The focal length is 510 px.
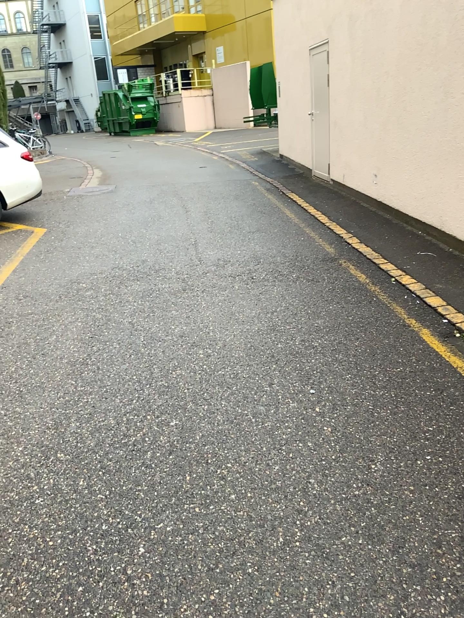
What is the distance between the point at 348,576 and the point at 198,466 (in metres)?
0.81

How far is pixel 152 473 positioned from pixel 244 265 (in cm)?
280

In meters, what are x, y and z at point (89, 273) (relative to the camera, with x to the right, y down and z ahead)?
(-1.32, -0.27, 4.78)

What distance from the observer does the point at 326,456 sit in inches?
92.3

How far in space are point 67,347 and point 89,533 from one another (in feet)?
5.55

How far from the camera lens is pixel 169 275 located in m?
4.68

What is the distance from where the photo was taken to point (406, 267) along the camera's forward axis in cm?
456

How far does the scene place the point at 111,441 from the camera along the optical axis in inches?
99.2

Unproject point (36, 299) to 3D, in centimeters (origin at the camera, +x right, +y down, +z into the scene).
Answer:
(-162, -2, 427)

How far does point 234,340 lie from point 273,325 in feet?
1.12

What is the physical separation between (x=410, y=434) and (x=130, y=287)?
9.01ft

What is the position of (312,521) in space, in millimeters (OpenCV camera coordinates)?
(313, 850, 1990)

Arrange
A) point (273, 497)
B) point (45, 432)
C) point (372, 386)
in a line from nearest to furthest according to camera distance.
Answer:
point (273, 497) → point (45, 432) → point (372, 386)

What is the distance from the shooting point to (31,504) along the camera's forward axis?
2150mm

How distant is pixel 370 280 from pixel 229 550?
118 inches

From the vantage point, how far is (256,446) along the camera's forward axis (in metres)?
2.43

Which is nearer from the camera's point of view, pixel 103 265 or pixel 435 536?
pixel 435 536

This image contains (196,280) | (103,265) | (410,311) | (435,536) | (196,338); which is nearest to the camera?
(435,536)

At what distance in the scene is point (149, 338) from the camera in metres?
3.56

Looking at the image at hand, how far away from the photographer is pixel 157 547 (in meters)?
1.91

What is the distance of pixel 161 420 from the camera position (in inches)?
105

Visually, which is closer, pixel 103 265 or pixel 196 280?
pixel 196 280
